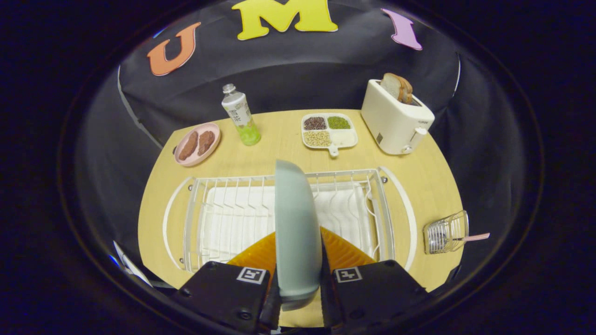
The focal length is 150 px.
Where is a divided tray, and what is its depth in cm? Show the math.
Pixel: (329, 131)
Edges: (301, 134), (357, 134)
Apparent size = 357 − 301 = 56 px
True size ≈ 17.6 cm
Depth = focal length × true size ÷ apparent size = 150 × 17.6 ÷ 56 = 47.1 cm
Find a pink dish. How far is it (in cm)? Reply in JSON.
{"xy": [197, 144], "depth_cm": 47.2}
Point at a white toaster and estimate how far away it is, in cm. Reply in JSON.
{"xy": [396, 123], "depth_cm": 29.8}
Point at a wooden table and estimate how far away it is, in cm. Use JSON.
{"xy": [279, 153], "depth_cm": 42.6}
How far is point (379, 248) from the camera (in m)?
0.24
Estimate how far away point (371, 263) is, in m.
0.07
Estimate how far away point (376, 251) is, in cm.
24.3
